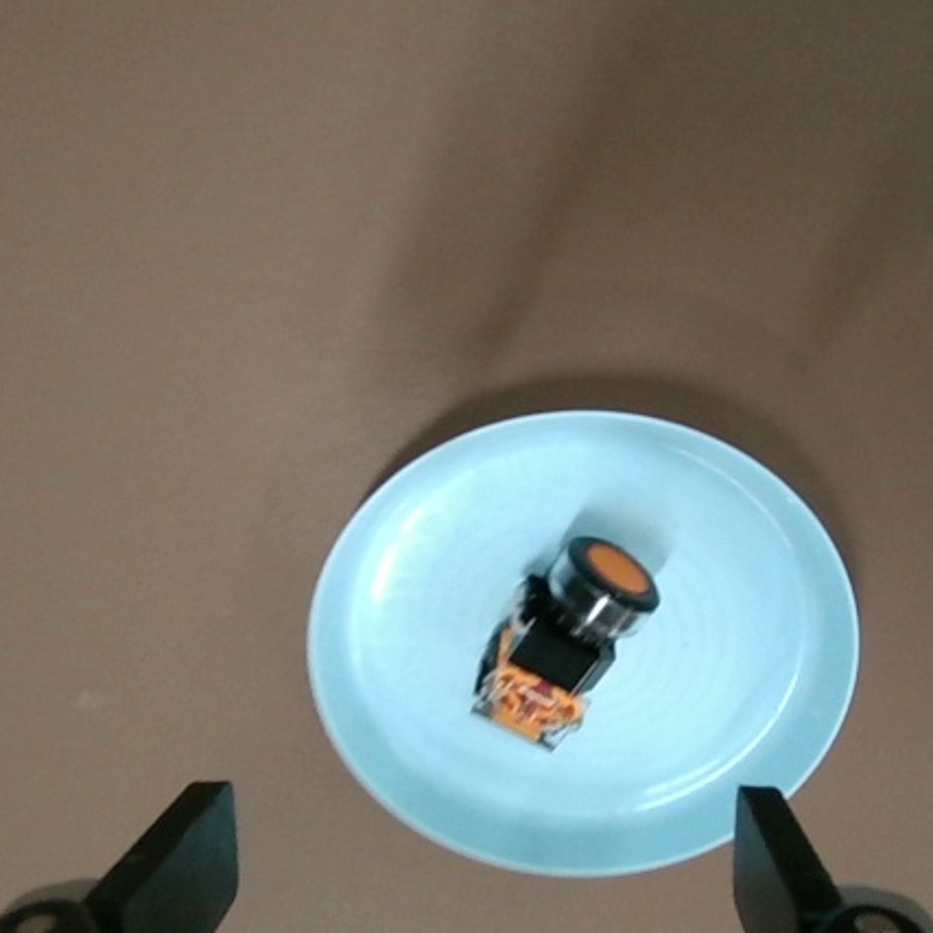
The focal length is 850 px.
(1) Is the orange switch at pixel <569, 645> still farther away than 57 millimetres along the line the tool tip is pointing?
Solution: yes
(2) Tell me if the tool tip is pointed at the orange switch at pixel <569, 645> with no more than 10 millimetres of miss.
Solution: no
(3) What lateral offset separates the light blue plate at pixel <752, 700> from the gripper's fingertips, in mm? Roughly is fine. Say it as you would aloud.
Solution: right by eighty-seven millimetres
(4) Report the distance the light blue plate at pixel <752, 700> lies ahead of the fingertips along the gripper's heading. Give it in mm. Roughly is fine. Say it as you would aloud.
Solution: one hundred forty-one millimetres
